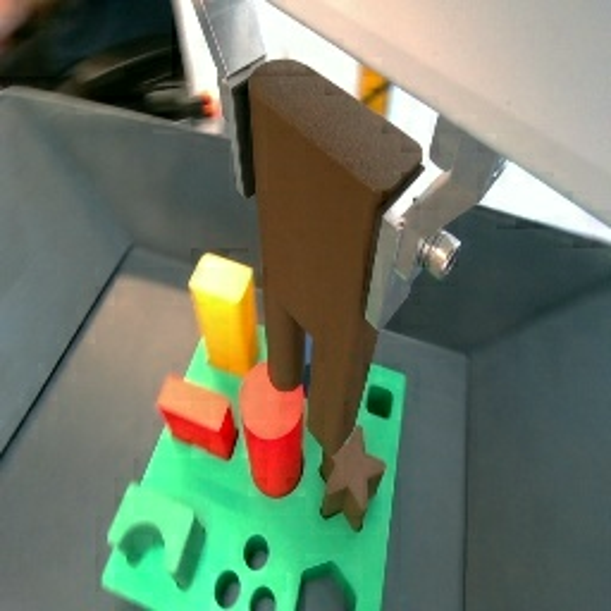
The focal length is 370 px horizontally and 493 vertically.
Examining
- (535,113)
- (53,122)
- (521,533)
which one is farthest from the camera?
(53,122)

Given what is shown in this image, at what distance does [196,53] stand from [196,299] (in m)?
0.254

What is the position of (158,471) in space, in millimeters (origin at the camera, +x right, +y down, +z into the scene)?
(-134, 120, 356)

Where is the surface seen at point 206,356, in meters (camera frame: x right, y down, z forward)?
(-0.102, 0.043, 0.414)

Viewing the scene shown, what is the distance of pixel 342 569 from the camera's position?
0.319 m

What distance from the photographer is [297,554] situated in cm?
32.4

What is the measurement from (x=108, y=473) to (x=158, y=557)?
12.2 cm

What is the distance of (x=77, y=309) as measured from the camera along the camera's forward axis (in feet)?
1.611

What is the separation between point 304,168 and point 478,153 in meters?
0.054

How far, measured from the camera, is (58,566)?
36.1 centimetres

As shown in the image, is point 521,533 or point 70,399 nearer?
point 521,533

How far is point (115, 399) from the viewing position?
44.4 cm

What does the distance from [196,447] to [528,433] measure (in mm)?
332

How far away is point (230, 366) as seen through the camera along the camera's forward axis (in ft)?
1.302

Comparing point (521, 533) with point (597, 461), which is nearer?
point (597, 461)

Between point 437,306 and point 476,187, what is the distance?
38.8cm

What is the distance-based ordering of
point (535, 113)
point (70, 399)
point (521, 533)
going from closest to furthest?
point (535, 113), point (521, 533), point (70, 399)

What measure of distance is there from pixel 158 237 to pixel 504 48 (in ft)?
1.751

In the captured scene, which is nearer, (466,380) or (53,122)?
(466,380)

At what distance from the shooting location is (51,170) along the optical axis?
1.644ft

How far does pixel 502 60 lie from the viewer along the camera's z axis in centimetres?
6.4

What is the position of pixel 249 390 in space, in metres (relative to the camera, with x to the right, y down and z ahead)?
(-0.038, 0.049, 0.286)

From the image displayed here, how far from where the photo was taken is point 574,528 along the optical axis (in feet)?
1.012
